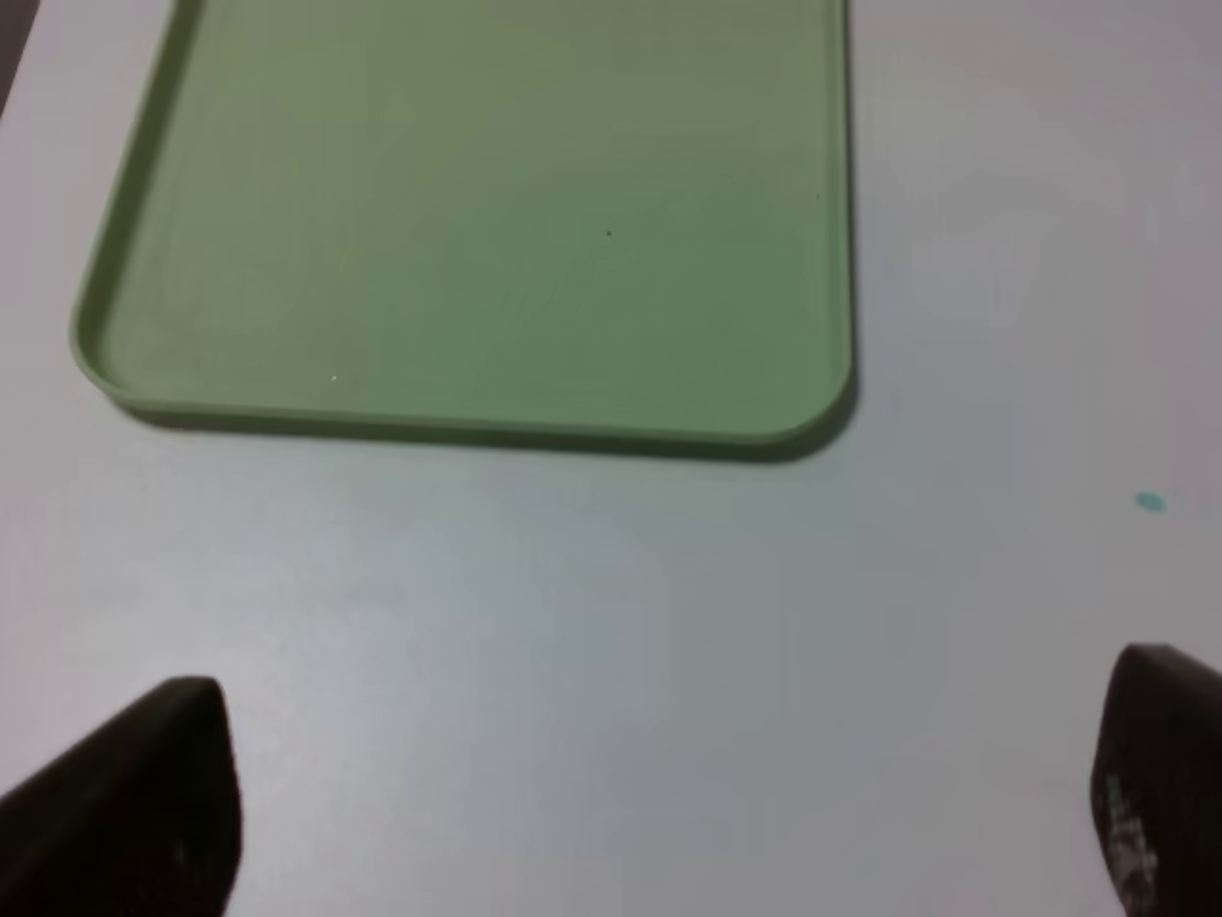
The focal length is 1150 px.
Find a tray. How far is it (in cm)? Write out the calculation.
Position in the image: (548, 220)
Edges: (104, 227), (848, 227)
Size in the image = 848 - 104 = 744 px
True size ~ 26.1 cm
Depth = focal length * true size / size in the image = 1150 * 26.1 / 744 = 40.3 cm
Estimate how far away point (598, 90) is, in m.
0.441
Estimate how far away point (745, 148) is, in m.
0.427
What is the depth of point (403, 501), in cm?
37.1
